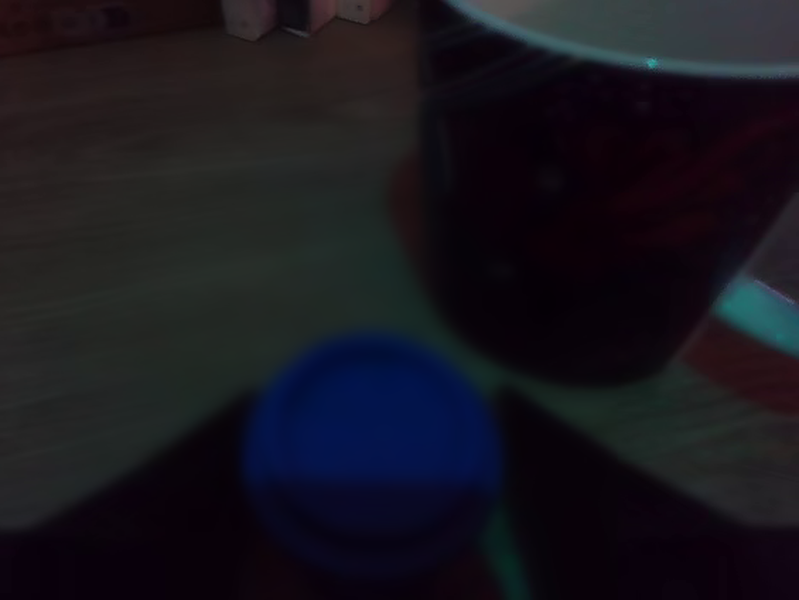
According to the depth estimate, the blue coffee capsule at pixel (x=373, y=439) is 0.09 m from the camera.
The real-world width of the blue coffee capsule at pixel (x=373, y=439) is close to 0.03 m.
